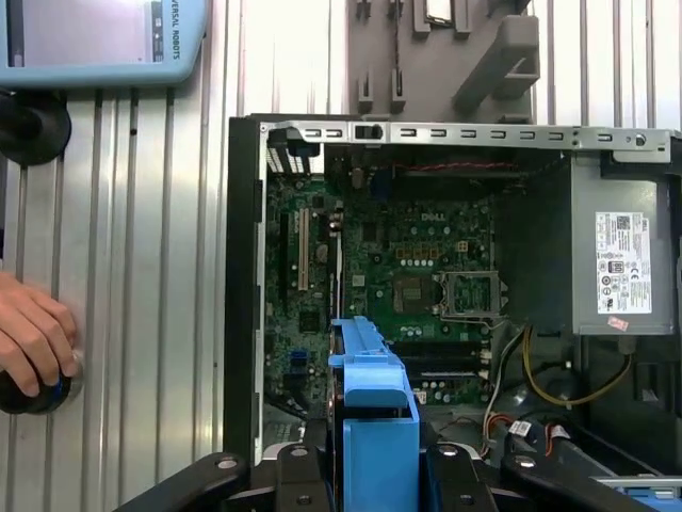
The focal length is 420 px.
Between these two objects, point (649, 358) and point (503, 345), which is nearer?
point (649, 358)

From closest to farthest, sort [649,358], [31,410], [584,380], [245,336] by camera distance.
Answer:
1. [245,336]
2. [649,358]
3. [31,410]
4. [584,380]

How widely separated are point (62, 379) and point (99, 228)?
0.534ft

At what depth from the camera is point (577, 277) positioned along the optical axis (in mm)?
318

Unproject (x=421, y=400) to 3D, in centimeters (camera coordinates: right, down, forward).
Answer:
(8.4, 14.1, 42.5)

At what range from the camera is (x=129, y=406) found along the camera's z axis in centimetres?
46.1

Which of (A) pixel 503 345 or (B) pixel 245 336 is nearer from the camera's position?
(B) pixel 245 336

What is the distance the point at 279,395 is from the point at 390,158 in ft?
0.821

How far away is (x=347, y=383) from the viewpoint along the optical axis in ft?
0.407

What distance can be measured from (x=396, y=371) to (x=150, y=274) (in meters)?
0.408

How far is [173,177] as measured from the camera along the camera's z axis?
473 mm

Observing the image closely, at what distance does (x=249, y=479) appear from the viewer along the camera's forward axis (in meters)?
0.107

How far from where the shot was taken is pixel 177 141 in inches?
18.68

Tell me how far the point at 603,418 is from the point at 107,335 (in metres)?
0.531

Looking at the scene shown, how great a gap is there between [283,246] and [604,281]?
293mm

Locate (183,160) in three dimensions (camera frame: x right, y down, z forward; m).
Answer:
(-0.174, -0.113, 0.474)

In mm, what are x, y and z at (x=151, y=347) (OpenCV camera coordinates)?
(-206, 95, 464)

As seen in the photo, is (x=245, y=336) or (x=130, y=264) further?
(x=130, y=264)

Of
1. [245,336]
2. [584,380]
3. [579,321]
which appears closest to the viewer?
[245,336]

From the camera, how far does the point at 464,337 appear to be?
0.454 m

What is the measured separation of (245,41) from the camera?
0.482m

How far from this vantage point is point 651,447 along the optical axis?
1.166ft

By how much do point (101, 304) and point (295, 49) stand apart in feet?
1.184
